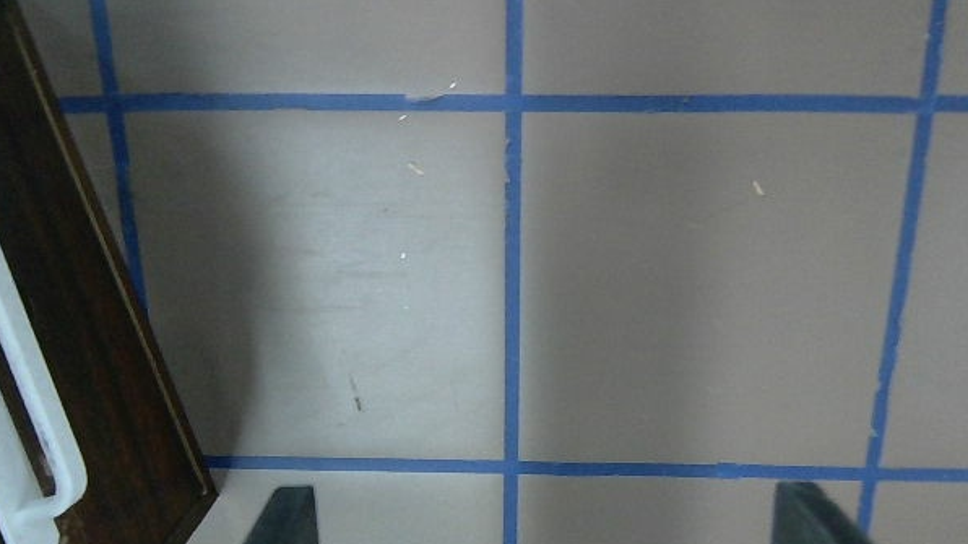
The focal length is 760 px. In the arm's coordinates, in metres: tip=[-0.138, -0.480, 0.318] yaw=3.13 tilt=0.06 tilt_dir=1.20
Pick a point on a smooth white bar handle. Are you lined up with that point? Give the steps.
Smooth white bar handle: pixel (26, 515)
Going straight down, the gripper lands at: (530, 246)
Gap right in the picture ≈ -0.223 m
Gap up in the picture ≈ -0.088 m
Picture right, in the arm's axes = (cos(yaw), sin(yaw)) = (cos(3.13), sin(3.13)) = (-1.000, 0.012)
Picture up, in the arm's axes = (-sin(yaw), cos(yaw)) = (-0.012, -1.000)
Move = gap right × picture right + gap up × picture up = -0.223 × (-1.000, 0.012) + (-0.088) × (-0.012, -1.000) = (0.224, 0.085) m
Goal = tip + move = (-0.138, -0.480) + (0.224, 0.085) = (0.086, -0.395) m
Length of the move = √(0.224² + 0.085²) = 0.240 m
Lined up (within 0.02 m)? 0.240 ≥ 0.02, so no
